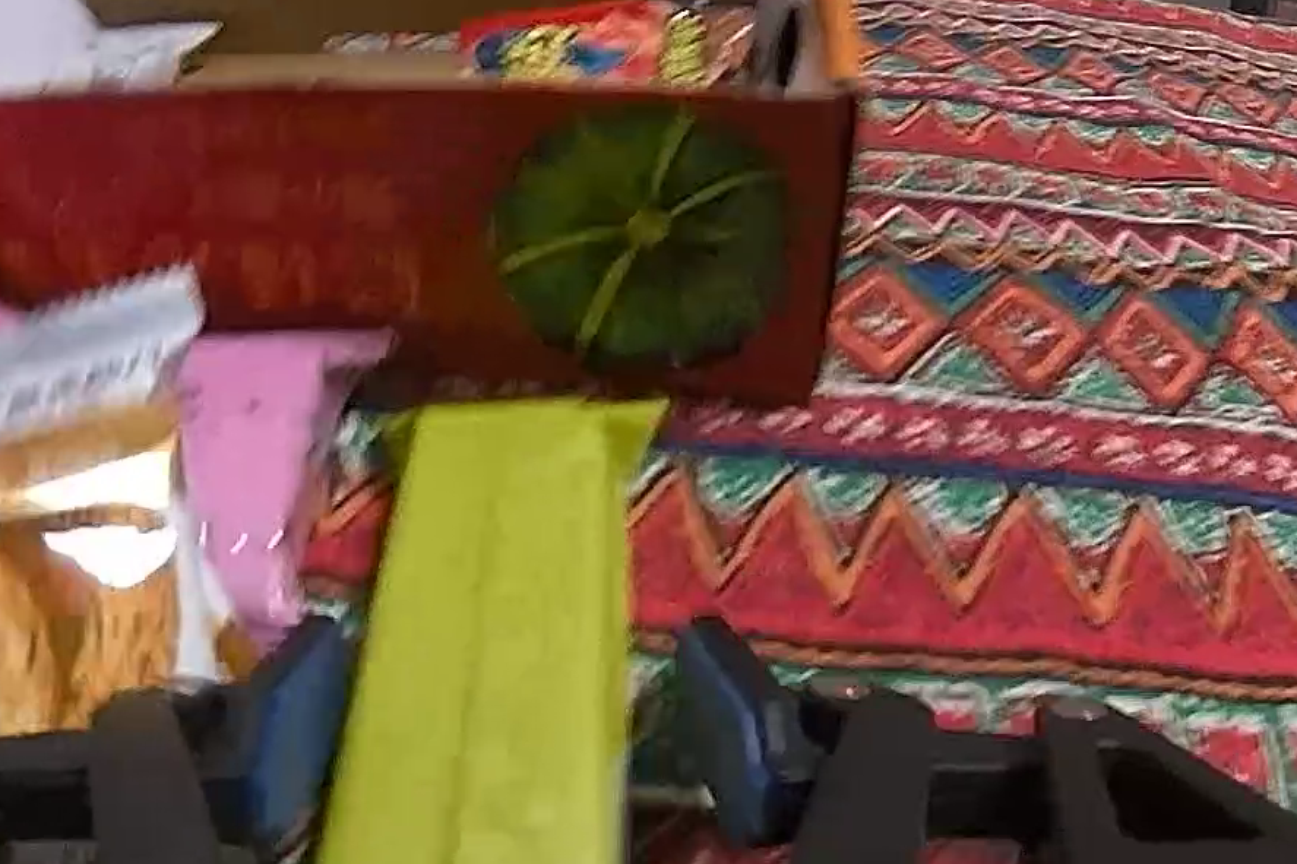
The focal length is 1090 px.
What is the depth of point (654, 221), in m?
0.21
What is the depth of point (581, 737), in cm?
12.0
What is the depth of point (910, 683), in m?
0.17
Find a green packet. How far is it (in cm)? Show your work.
Position in the image: (487, 731)
Edge pixels: (360, 662), (627, 683)
Apparent span = √((627 − 360)² + (683 − 662)²) = 268 px
Actual span ≈ 3.3 cm
Depth = focal length × actual span ÷ apparent span = 1090 × 3.3 ÷ 268 = 13.4 cm
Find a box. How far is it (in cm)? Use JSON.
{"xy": [446, 209], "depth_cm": 21.4}
